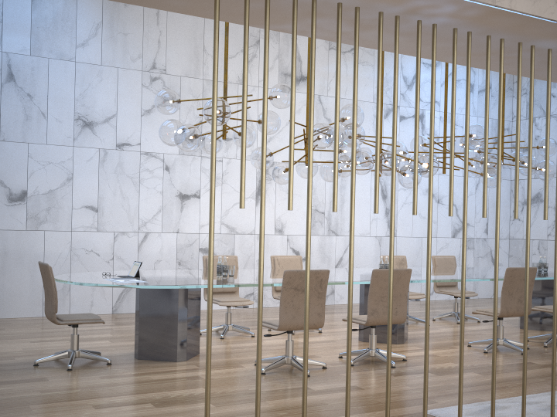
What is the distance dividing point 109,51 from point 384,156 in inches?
195

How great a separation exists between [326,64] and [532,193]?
515 cm

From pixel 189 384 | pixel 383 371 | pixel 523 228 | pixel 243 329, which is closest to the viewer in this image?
pixel 189 384

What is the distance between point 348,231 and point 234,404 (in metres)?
7.46

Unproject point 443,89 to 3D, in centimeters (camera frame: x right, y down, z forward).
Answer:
(328, -236, 1359)

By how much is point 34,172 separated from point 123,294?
2227mm

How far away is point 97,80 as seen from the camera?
10.4m

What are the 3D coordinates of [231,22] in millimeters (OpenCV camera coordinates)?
(-253, -1015, 3774)

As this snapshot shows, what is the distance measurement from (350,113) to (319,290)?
2116mm

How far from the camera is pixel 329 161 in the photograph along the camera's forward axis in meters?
8.01

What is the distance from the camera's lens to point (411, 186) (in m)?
7.90

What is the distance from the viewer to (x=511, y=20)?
3576 millimetres

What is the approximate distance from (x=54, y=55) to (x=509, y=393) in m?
7.80

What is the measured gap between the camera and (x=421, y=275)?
8356 mm

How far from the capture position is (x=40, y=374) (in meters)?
6.22

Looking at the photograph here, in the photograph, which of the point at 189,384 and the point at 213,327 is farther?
the point at 213,327

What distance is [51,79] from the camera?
398 inches

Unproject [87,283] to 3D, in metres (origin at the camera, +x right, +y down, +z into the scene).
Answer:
(-1.74, 0.68, 6.30)

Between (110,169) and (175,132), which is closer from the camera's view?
(175,132)

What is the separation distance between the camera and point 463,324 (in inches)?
141

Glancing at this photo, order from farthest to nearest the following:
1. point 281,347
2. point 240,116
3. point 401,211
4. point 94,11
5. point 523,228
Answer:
point 523,228 > point 401,211 > point 240,116 > point 94,11 > point 281,347

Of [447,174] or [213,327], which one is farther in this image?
[447,174]

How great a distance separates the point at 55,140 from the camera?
33.2 ft
